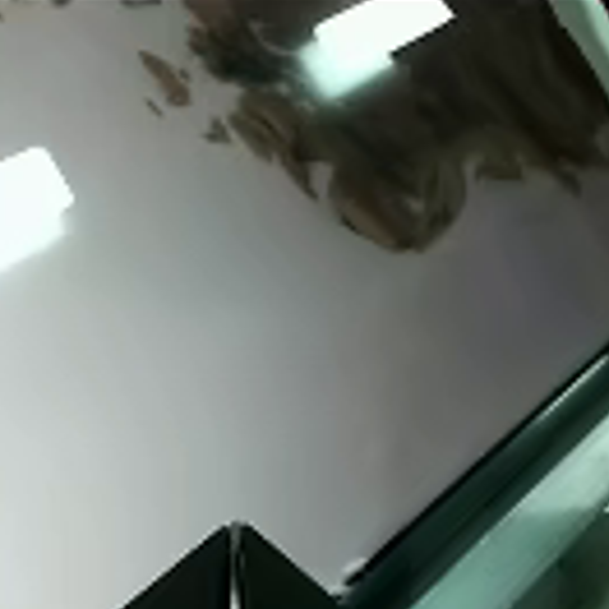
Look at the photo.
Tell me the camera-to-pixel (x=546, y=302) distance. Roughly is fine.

70 cm

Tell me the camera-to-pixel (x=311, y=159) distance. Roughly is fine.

63 cm

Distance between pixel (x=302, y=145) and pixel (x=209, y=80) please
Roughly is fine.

6 cm

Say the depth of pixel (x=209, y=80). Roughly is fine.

60 cm

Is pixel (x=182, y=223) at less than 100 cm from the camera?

yes

